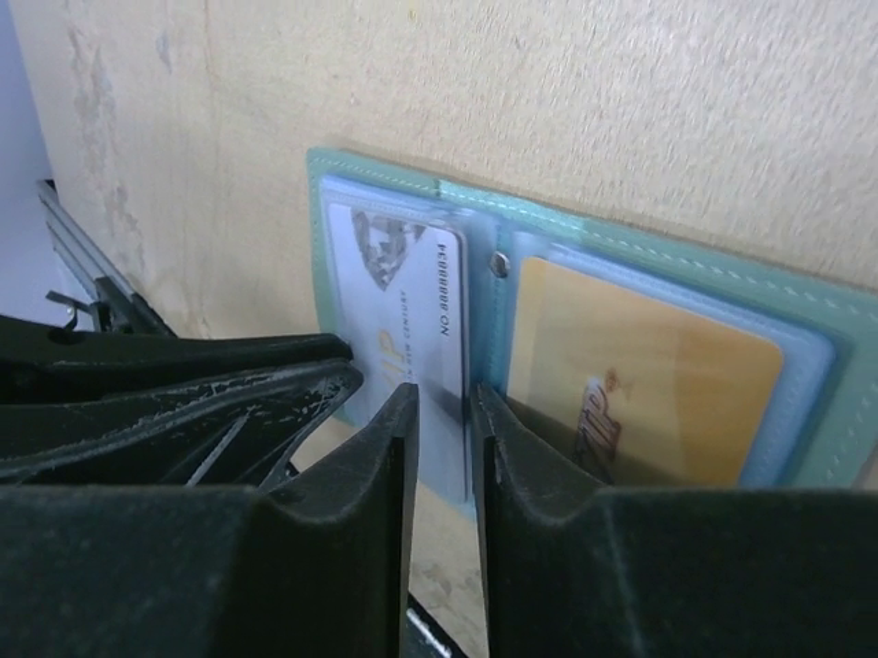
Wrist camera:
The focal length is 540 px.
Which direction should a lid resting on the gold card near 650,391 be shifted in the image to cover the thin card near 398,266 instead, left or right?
left
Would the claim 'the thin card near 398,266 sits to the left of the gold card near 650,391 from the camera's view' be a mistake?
no
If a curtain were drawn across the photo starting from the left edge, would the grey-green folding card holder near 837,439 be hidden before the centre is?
no
